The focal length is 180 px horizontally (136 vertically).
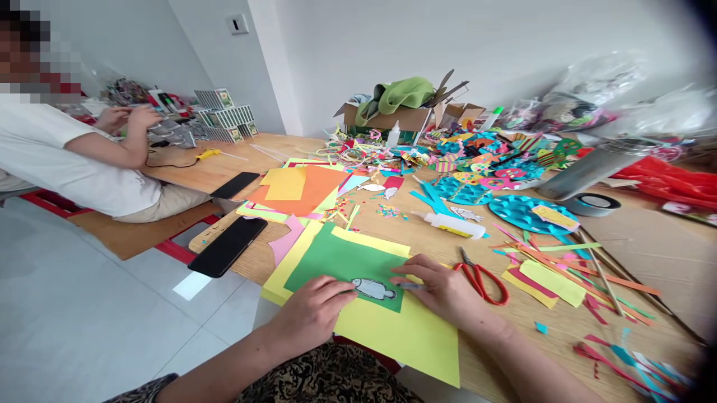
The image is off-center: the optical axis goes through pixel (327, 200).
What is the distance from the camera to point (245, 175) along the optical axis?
60.8 centimetres

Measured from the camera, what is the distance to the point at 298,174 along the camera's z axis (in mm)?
562

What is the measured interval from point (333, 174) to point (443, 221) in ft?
1.136

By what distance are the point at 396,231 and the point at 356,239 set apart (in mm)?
93

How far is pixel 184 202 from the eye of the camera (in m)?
0.780

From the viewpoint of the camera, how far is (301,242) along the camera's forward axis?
375 millimetres

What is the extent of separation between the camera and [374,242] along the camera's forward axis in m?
0.366

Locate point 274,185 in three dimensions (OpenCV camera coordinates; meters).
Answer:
(-0.160, -0.061, 0.531)

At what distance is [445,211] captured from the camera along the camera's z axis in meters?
0.430

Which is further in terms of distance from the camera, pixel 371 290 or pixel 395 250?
pixel 395 250

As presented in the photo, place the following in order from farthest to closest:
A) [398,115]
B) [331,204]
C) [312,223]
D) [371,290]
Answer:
1. [398,115]
2. [331,204]
3. [312,223]
4. [371,290]

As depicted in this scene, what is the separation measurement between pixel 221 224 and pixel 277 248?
182 millimetres

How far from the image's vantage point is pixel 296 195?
1.618 ft

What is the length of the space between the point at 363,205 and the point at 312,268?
0.764ft

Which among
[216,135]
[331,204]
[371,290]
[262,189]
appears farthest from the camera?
[216,135]

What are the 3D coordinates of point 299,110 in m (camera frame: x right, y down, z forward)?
(-0.206, -0.891, 1.302)

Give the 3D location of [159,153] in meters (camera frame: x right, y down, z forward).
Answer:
(-0.793, -0.292, 0.825)

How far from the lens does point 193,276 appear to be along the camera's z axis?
14.831 feet

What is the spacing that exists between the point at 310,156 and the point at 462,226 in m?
0.563

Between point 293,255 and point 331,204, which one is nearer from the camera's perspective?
point 293,255

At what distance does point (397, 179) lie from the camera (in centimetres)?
54.1

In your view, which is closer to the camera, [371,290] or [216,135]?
[371,290]

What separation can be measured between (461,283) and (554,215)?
367 millimetres
